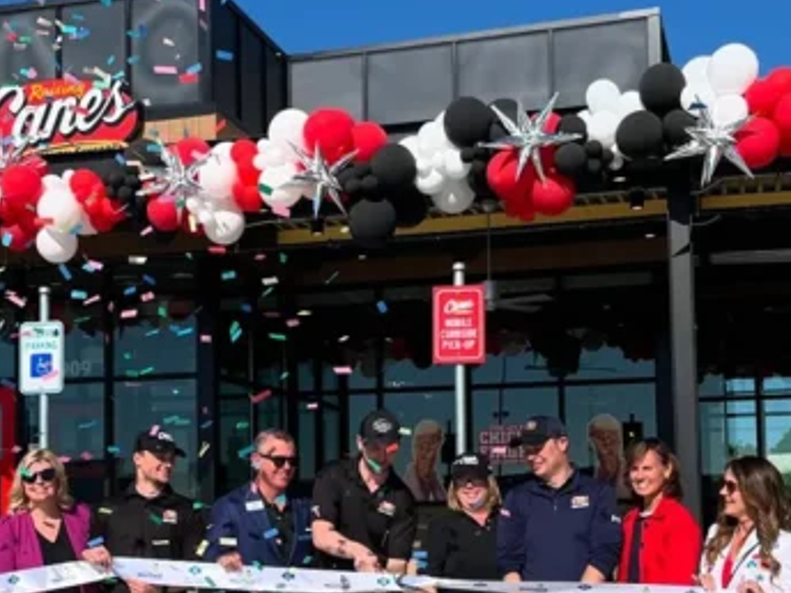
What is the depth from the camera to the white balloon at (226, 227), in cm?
889.8
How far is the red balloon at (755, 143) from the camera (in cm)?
749.6
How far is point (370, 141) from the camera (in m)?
8.352
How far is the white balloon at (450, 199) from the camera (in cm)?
832.8
